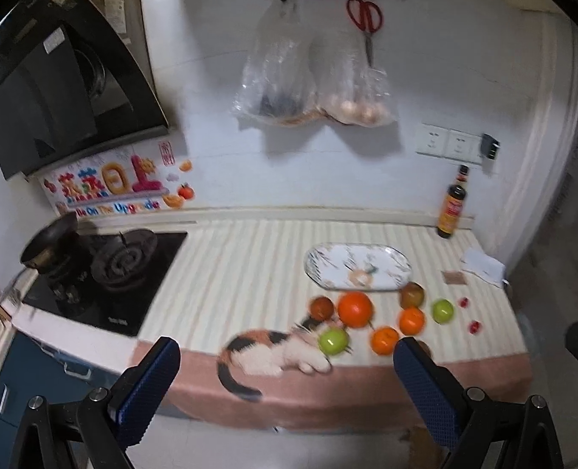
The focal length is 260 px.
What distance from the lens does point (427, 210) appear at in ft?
2.499

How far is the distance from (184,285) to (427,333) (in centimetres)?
61.0

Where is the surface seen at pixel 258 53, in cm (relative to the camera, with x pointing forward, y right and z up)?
(43.1, -5.9, 36.8)

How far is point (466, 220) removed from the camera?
2.462 ft

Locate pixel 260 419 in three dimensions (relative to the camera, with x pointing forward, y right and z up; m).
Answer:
(0.450, -0.061, -0.392)

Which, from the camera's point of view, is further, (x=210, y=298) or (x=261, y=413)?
(x=210, y=298)

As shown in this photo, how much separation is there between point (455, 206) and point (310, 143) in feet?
1.501

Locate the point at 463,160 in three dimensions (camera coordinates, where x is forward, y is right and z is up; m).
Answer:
(0.625, 0.515, 0.233)

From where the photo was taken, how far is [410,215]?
2.526ft

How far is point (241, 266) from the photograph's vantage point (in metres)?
0.681

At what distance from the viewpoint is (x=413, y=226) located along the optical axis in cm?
78.1

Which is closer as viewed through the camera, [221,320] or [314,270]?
[221,320]

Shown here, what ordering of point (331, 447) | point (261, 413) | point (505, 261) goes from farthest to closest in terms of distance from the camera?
point (331, 447)
point (505, 261)
point (261, 413)

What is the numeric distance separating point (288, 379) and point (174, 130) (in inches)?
26.01

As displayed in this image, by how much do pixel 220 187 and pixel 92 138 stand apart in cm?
45.2

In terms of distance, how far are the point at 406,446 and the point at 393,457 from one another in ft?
0.269

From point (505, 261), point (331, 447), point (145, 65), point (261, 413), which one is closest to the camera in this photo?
point (261, 413)

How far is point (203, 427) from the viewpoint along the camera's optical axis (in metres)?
0.926

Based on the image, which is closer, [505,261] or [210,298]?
[210,298]

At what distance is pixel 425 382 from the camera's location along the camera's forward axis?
75mm

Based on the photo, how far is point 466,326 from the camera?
487mm

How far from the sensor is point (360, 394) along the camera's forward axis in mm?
403

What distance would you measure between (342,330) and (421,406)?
429 millimetres
